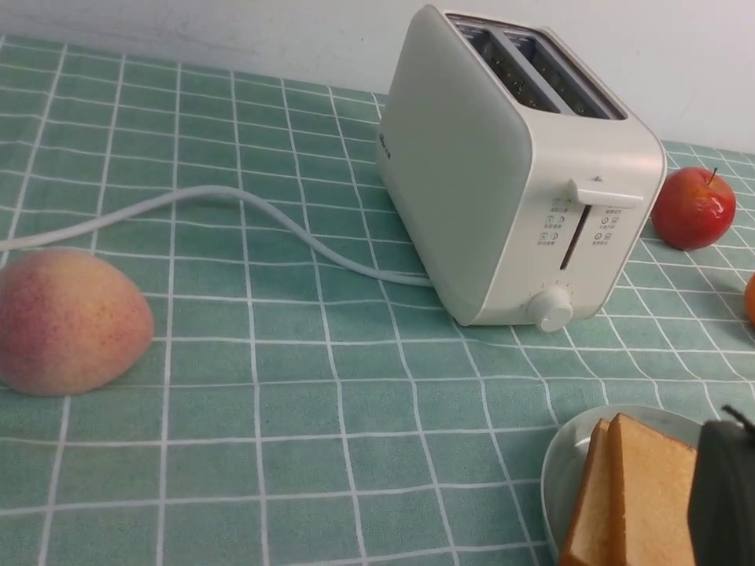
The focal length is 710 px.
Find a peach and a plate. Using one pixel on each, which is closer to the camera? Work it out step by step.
Peach: at (68, 309), depth ≈ 34.2 cm
Plate: at (571, 441), depth ≈ 46.0 cm
Compare the depths: 34.2 < 46.0
Answer: peach
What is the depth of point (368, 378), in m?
0.46
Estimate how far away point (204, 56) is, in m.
0.71
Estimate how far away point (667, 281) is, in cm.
68.4
